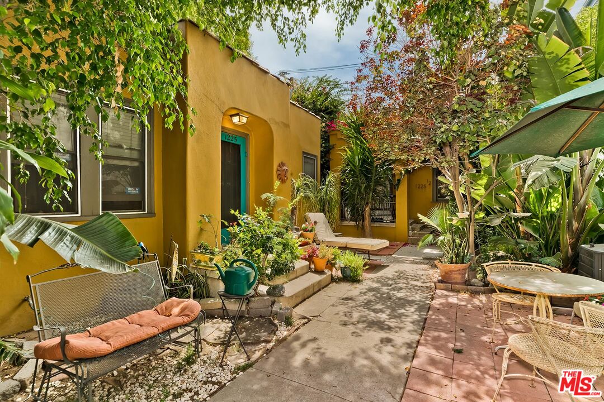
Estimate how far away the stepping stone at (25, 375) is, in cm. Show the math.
Opposite edges: (34, 358), (15, 380)
Real span ~ 29.2 cm
Apparent span = sqrt((34 - 15)**2 + (380 - 358)**2) = 29 px
Focal length ~ 290 px
Distance from the camera = focal length * real span / apparent span = 290 * 29.2 / 29 = 292.0 cm
